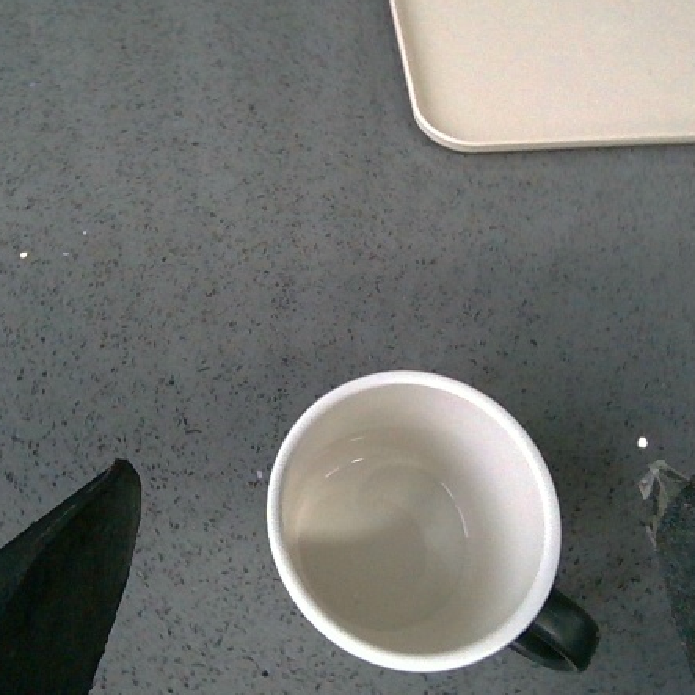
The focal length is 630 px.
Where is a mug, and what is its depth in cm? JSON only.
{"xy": [414, 507], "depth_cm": 27.4}
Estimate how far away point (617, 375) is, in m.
0.309
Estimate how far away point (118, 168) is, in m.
0.349
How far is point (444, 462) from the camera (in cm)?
26.1
